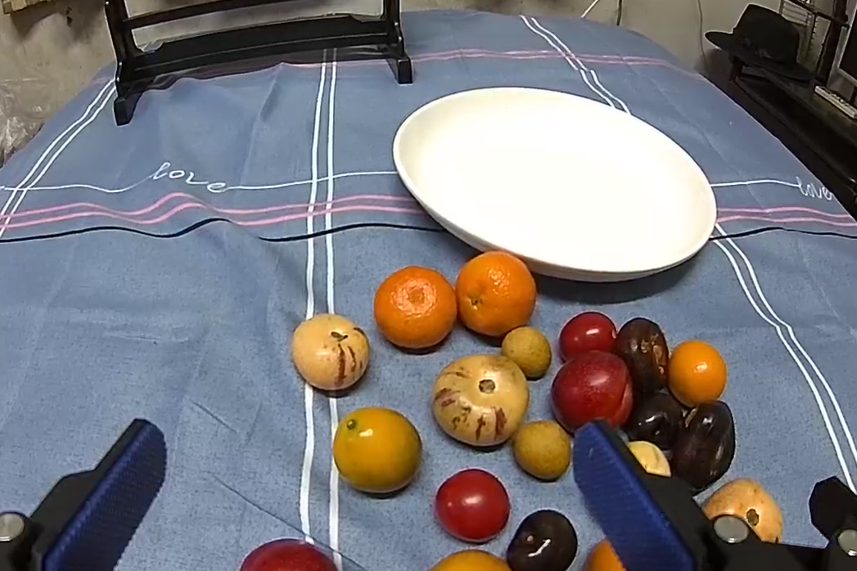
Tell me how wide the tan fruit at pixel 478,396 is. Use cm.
The physical width of the tan fruit at pixel 478,396 comes out to 4.5 centimetres.
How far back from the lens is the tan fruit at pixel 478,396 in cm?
From the viewpoint of this photo, the tan fruit at pixel 478,396 is 21.8 centimetres away.
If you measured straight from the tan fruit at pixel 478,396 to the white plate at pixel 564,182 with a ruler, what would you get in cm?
As the crow flies, the tan fruit at pixel 478,396 to the white plate at pixel 564,182 is 23.6 centimetres.
